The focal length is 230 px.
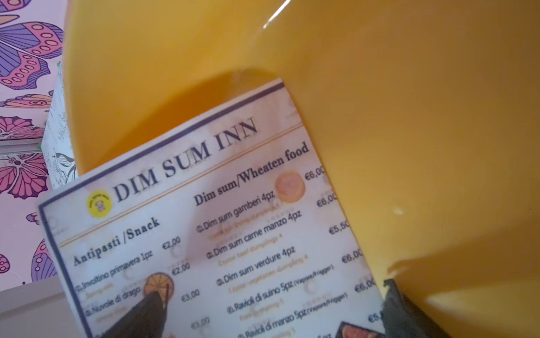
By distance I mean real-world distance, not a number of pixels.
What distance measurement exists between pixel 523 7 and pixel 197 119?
120 mm

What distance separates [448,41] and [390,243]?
0.231 feet

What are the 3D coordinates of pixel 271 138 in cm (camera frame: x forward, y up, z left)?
(11.0, 1.4, -0.1)

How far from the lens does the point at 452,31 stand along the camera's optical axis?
74 mm

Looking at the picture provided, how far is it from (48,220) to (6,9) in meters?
0.39

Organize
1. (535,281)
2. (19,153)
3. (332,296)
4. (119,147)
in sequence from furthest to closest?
(19,153), (119,147), (332,296), (535,281)

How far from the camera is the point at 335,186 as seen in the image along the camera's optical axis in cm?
10.4

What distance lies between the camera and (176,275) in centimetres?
11.0

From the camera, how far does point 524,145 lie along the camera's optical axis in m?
0.07

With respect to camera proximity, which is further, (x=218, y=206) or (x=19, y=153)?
(x=19, y=153)

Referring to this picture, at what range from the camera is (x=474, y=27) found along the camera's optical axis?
0.07 m

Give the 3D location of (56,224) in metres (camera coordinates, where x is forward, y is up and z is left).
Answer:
(0.118, -0.027, 0.109)

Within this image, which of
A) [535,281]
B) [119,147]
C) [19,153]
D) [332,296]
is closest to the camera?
[535,281]

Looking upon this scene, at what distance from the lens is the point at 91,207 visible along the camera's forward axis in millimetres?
117

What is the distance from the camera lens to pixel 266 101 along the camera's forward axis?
11.3 centimetres

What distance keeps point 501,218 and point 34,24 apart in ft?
1.81

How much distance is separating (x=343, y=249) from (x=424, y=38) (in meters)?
0.08

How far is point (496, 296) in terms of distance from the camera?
0.08m

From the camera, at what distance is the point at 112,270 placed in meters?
0.11

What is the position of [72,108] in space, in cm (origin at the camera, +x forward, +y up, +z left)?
(11.4, 2.7, 9.7)

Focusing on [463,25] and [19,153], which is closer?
[463,25]

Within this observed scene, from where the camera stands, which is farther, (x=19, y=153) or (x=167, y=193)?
(x=19, y=153)
